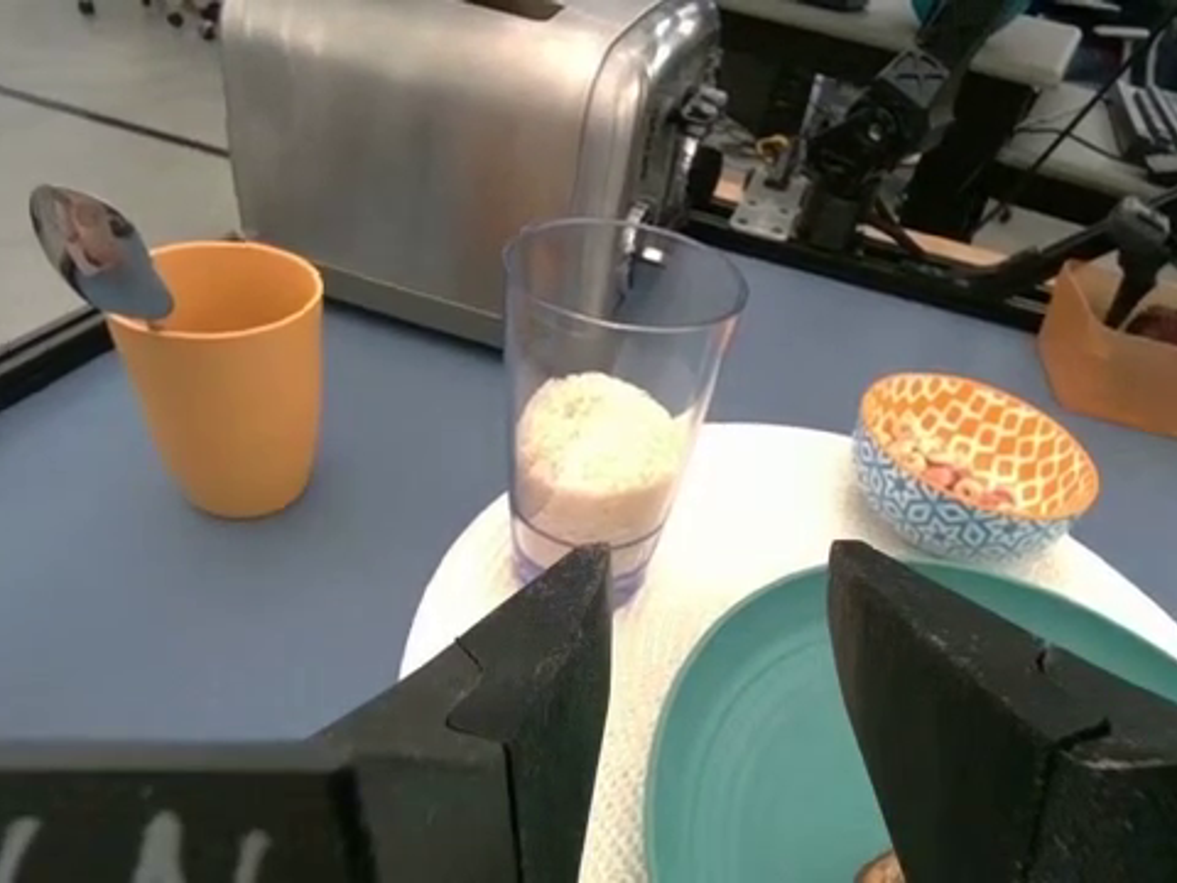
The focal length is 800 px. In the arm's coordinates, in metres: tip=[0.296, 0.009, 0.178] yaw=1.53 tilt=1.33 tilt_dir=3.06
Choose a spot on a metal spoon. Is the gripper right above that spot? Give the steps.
Metal spoon: pixel (94, 246)
Going straight down, the gripper lands: below the image
Offset right in the image: about -0.178 m
Offset up in the image: about 0.157 m
Image right, in the arm's axes = (cos(yaw), sin(yaw)) = (cos(1.53), sin(1.53)) = (0.041, 0.999)
Image up, in the arm's axes = (-sin(yaw), cos(yaw)) = (-0.999, 0.041)
Move = offset right * image right + offset up * image up = -0.178 * (0.041, 0.999) + 0.157 * (-0.999, 0.041) = (-0.164, -0.171) m
Goal = tip + move = (0.296, 0.009) + (-0.164, -0.171) = (0.132, -0.162) m
Length of the move = sqrt((-0.164)^2 + (-0.171)^2) = 0.237 m
Lined up (within 0.02 m)? 0.237 >= 0.02, so no
